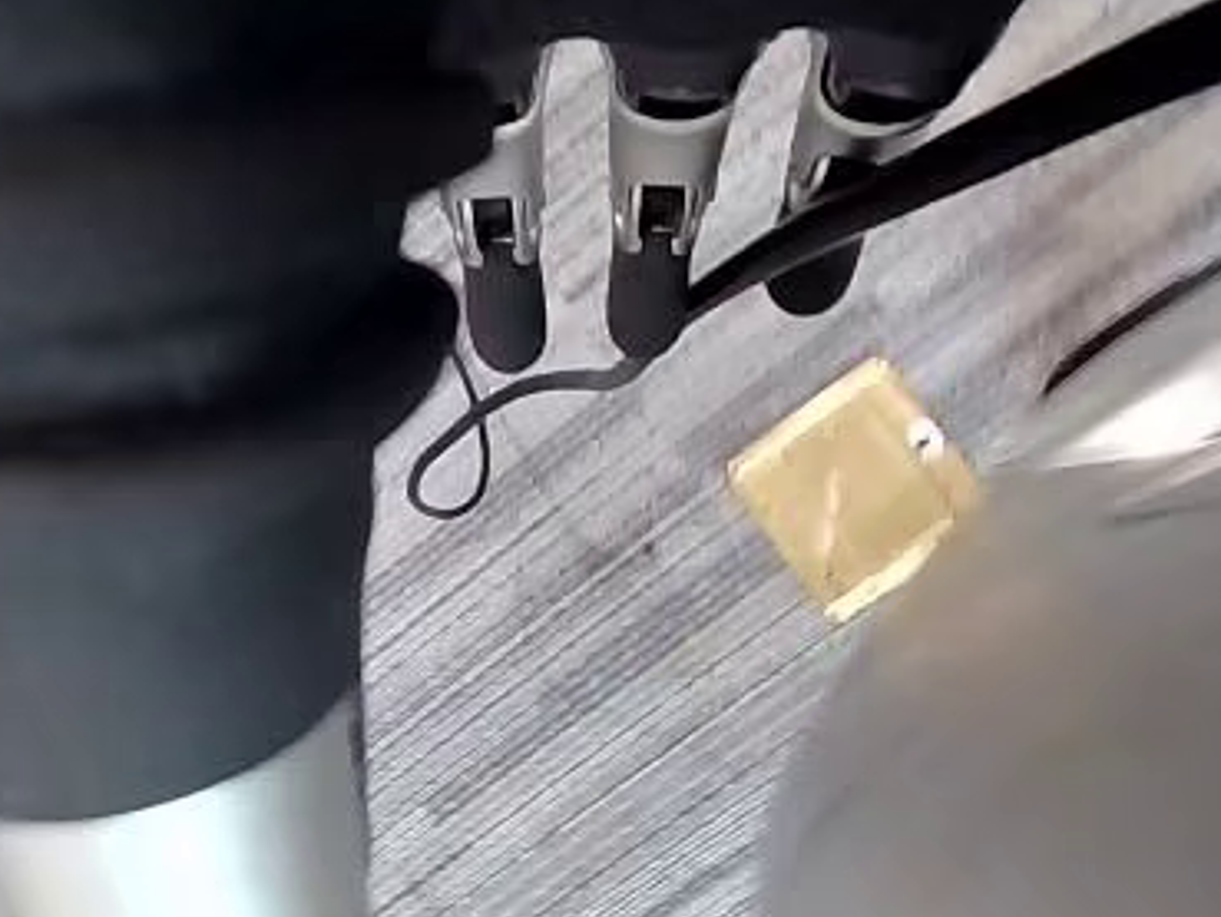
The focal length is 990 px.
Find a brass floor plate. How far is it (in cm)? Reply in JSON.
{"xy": [845, 484], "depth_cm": 55.5}
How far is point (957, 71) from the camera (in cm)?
9.2
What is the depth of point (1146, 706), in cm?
15.7
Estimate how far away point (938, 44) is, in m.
0.08
